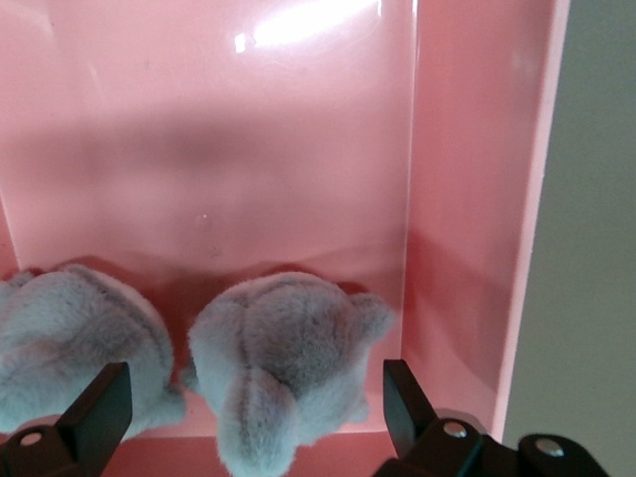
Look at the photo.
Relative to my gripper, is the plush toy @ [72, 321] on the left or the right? left
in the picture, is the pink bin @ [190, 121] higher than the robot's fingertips yes
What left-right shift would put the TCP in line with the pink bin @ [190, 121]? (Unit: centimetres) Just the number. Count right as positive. -3.6
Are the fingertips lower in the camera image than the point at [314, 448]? no
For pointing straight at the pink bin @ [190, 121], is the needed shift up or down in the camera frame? up
